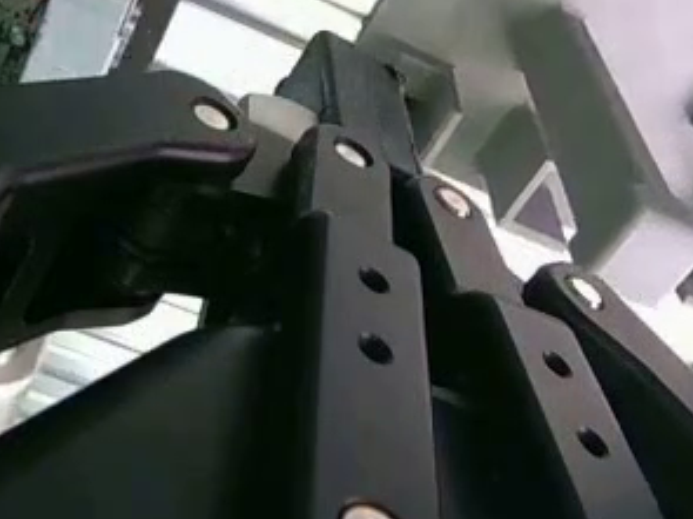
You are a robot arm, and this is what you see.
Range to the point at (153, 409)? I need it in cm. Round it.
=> About 8 cm.
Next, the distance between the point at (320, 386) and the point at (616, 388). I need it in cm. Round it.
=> About 5 cm.
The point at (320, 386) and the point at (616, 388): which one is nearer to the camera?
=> The point at (320, 386).
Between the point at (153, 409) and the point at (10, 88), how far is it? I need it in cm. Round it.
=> About 4 cm.
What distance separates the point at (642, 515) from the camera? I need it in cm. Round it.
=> About 8 cm.
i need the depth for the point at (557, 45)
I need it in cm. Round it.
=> About 36 cm.
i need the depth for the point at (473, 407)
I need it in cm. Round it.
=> About 10 cm.
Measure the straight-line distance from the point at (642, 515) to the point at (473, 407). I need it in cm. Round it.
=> About 2 cm.
